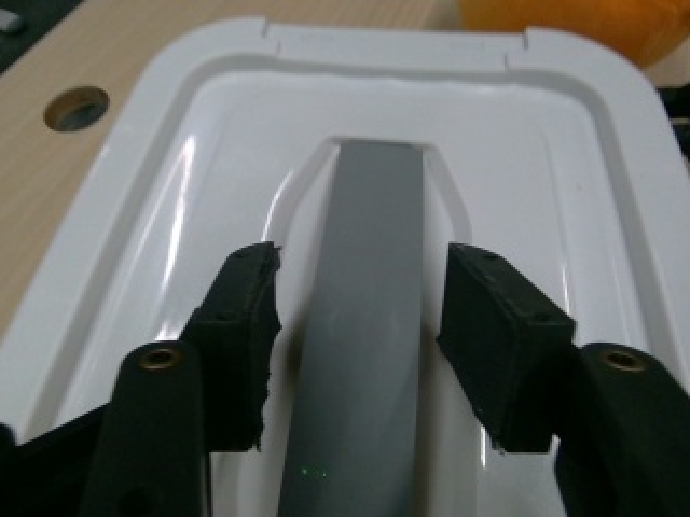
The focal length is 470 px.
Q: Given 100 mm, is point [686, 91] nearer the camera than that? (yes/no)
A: No
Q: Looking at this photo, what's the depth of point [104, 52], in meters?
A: It's 0.372 m away.
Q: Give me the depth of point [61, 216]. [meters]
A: Roughly 0.289 m from the viewpoint.
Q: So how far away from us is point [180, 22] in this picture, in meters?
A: It's 0.391 m away.
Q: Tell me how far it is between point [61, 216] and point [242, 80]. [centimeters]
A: The distance is about 19.0 cm.
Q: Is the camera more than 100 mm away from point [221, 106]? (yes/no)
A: Yes
